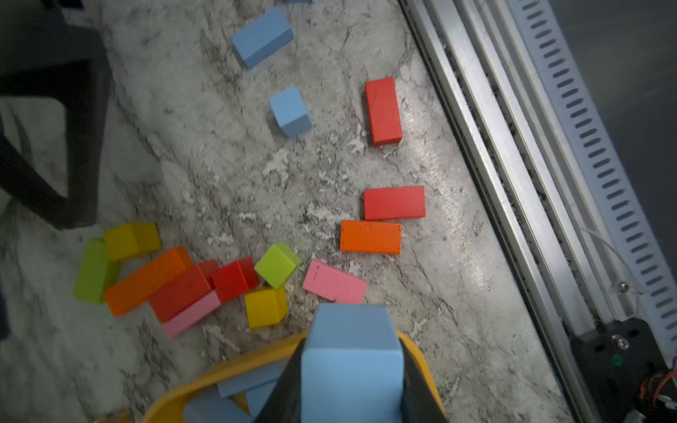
Is the red block @ (191, 285) too wide for gripper fingers that max out at 1 cm? (Y/N) Answer: Y
The blue block @ (266, 34) won't move. To reach it, does the red block @ (191, 285) go up or down in the image? Answer: up
Would moving the red block @ (191, 285) left or right bring it to the horizontal centre of the image? Answer: right
Which direction in the image, down or up, should the yellow cube @ (264, 301) be moved toward the blue block @ (266, 34)? Answer: up
